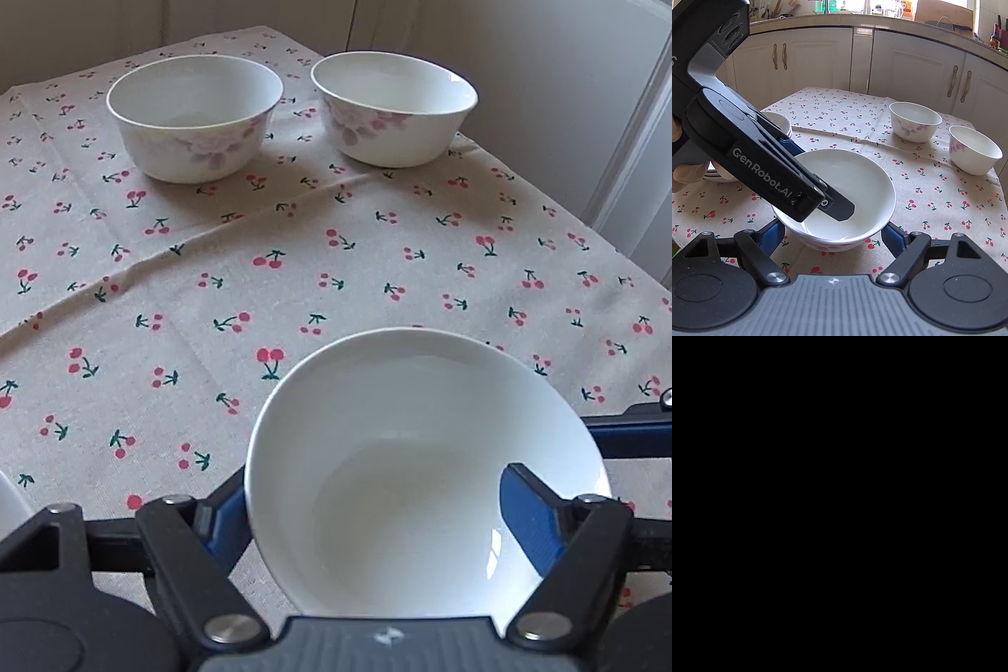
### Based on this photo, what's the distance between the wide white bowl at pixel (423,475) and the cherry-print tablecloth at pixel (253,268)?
Roughly 14.7 cm

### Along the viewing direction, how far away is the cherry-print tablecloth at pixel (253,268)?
Roughly 26.9 cm

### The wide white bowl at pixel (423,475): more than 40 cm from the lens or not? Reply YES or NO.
NO

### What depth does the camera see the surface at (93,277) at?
Roughly 25.3 cm

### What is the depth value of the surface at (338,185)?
Roughly 32.2 cm

